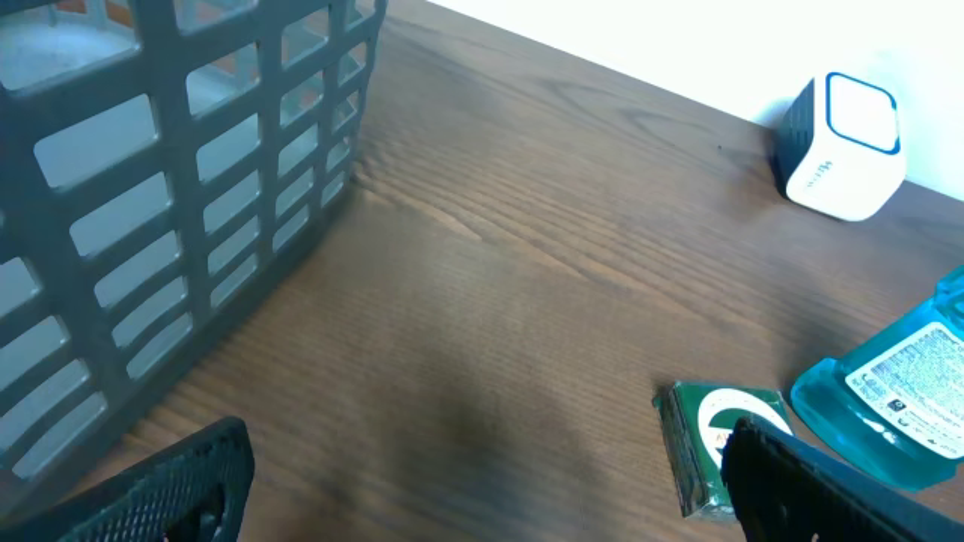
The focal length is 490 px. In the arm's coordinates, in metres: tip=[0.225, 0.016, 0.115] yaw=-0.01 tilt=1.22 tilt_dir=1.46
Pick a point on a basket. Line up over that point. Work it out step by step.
Basket: at (183, 103)
Spot straight below the gripper: below the image
Offset right in the image ≈ -0.081 m
Offset up in the image ≈ 0.070 m
Image right, in the arm's axes = (cos(yaw), sin(yaw)) = (cos(-0.01), sin(-0.01)) = (1.000, -0.010)
Image up, in the arm's axes = (-sin(yaw), cos(yaw)) = (0.010, 1.000)
Move = offset right × image right + offset up × image up = -0.081 × (1.000, -0.010) + 0.070 × (0.010, 1.000) = (-0.080, 0.071) m
Target = tip + move = (0.225, 0.016) + (-0.080, 0.071) = (0.145, 0.087) m
Distance to move = √((-0.080)² + 0.071²) = 0.107 m
Lined up already (within 0.02 m)? 0.107 ≥ 0.02, so no
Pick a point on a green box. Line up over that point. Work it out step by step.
Green box: at (701, 407)
Spot straight below the gripper: below the image
Offset right in the image ≈ 0.140 m
Offset up in the image ≈ 0.078 m
Image right, in the arm's axes = (cos(yaw), sin(yaw)) = (cos(-0.01), sin(-0.01)) = (1.000, -0.010)
Image up, in the arm's axes = (-sin(yaw), cos(yaw)) = (0.010, 1.000)
Move = offset right × image right + offset up × image up = 0.140 × (1.000, -0.010) + 0.078 × (0.010, 1.000) = (0.141, 0.077) m
Target = tip + move = (0.225, 0.016) + (0.141, 0.077) = (0.366, 0.093) m
Distance to move = √(0.141² + 0.077²) = 0.161 m
Lined up already (within 0.02 m)? 0.161 ≥ 0.02, so no
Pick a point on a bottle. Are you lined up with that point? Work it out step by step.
Bottle: at (878, 398)
Spot straight below the gripper: below the image
Offset right in the image ≈ 0.232 m
Offset up in the image ≈ 0.083 m
Image right, in the arm's axes = (cos(yaw), sin(yaw)) = (cos(-0.01), sin(-0.01)) = (1.000, -0.010)
Image up, in the arm's axes = (-sin(yaw), cos(yaw)) = (0.010, 1.000)
Move = offset right × image right + offset up × image up = 0.232 × (1.000, -0.010) + 0.083 × (0.010, 1.000) = (0.233, 0.081) m
Target = tip + move = (0.225, 0.016) + (0.233, 0.081) = (0.458, 0.097) m
Distance to move = √(0.233² + 0.081²) = 0.247 m
Lined up (within 0.02 m)? 0.247 ≥ 0.02, so no
